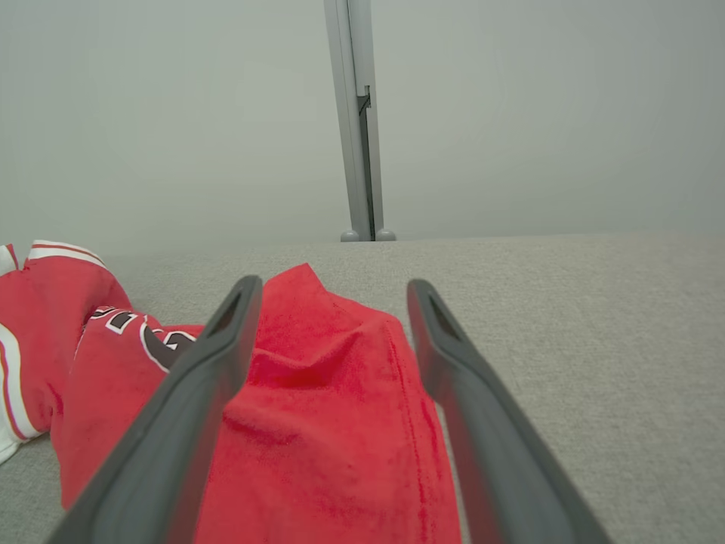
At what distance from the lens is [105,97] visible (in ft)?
2.08

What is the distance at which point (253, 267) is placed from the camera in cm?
38.2

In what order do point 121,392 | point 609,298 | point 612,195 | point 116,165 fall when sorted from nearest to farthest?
point 121,392 → point 609,298 → point 612,195 → point 116,165

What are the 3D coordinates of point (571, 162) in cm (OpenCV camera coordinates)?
(33.4, -17.6, 60.5)

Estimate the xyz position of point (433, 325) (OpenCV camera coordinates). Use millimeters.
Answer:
(17, 13, 90)

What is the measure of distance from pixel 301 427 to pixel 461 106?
554mm

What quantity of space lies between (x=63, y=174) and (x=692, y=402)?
100.9cm

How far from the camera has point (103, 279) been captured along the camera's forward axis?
27.8 centimetres

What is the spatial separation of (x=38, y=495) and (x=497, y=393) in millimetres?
251

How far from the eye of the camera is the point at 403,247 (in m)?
0.40

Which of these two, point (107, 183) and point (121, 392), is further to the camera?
point (107, 183)

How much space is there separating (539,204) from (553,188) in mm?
33

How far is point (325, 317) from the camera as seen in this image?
26.7 cm

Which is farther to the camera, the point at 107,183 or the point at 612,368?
the point at 107,183

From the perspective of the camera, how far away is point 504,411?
7.0 cm

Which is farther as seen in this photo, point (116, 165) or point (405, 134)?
point (116, 165)

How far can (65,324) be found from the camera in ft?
0.76

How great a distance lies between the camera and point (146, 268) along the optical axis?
0.41 metres

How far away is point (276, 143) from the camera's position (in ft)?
2.12

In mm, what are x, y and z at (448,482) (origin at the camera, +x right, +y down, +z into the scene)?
(40, 99, 175)

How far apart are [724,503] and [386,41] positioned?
1.983 feet

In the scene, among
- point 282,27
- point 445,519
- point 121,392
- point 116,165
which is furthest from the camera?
point 116,165

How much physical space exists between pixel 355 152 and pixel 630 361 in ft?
1.71
